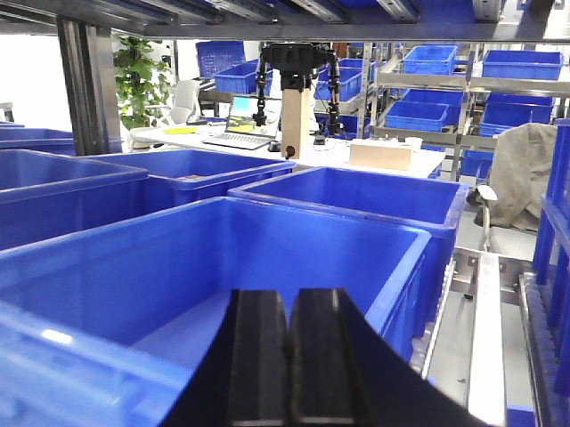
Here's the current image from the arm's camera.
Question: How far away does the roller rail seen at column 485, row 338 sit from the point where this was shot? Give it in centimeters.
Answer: Approximately 66.0 centimeters.

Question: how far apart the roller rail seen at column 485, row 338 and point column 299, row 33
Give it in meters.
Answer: Approximately 0.715 meters.

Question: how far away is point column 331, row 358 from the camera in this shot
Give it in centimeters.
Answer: Approximately 8.8 centimeters.

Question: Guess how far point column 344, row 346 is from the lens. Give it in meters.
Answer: Approximately 0.092 meters.

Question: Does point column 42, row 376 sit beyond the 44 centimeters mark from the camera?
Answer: Nope.

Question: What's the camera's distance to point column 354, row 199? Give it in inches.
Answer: Approximately 40.7 inches.

